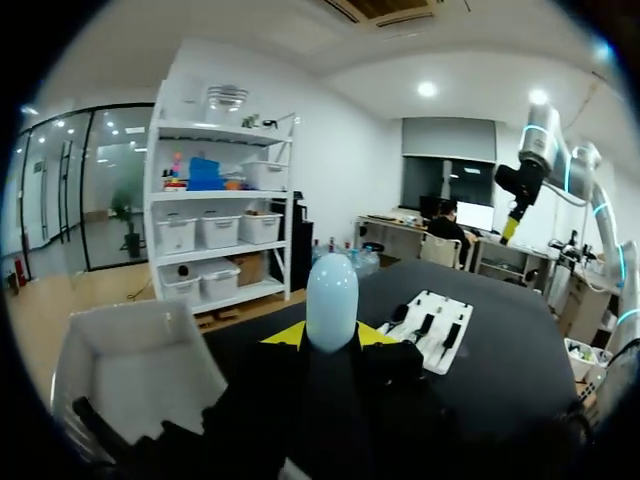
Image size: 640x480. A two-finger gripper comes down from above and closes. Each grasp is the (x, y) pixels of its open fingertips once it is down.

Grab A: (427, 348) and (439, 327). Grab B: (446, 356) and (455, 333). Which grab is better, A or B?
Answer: B

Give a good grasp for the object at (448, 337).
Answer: [[439, 339], [458, 346]]

